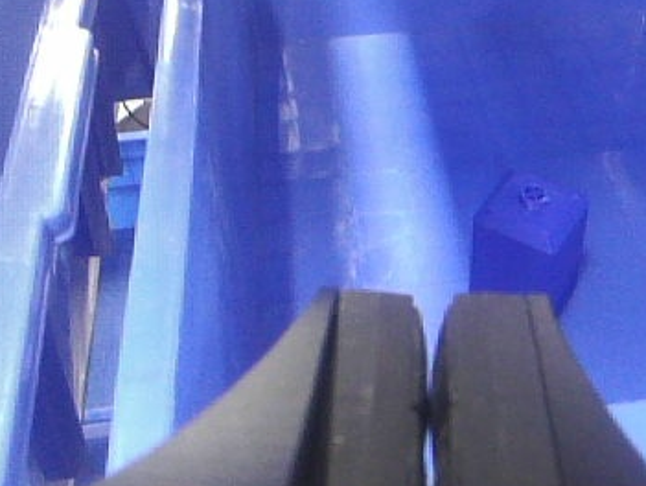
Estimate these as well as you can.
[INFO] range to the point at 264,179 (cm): 56.8
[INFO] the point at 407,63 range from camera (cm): 64.8
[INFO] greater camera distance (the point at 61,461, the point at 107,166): point at 107,166
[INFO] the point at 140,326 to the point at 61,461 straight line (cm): 11.6
